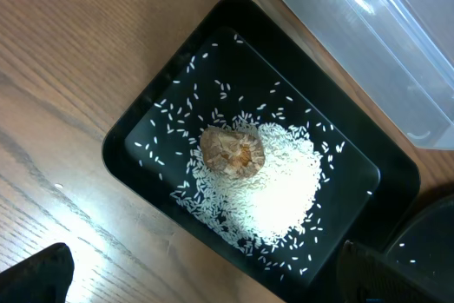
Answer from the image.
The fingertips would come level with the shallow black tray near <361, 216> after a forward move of 18.3 centimetres.
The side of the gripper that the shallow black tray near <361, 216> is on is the right.
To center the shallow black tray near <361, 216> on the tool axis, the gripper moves 17.5 centimetres right and 12.7 centimetres down.
